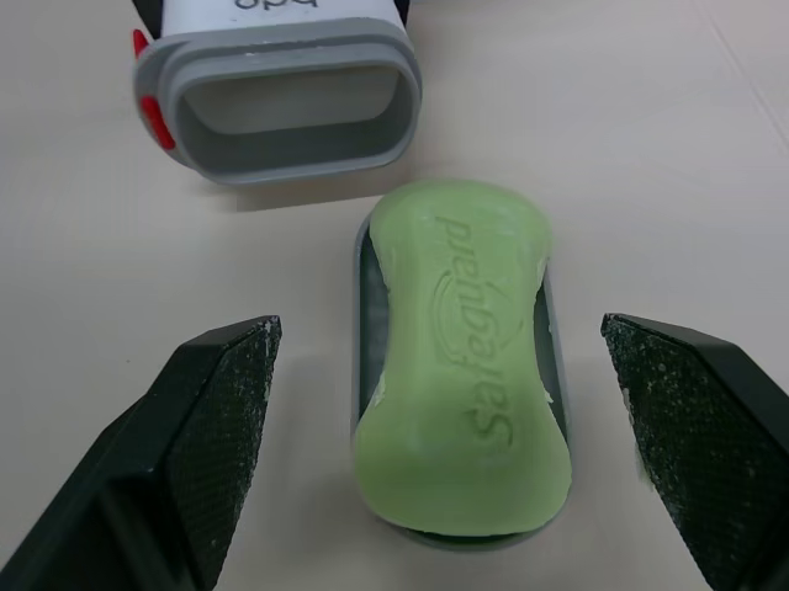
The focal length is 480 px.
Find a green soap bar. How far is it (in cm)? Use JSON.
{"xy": [462, 389], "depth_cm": 9.8}
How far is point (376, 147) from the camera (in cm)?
13.0
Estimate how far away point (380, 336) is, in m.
0.129
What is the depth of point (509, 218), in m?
0.122
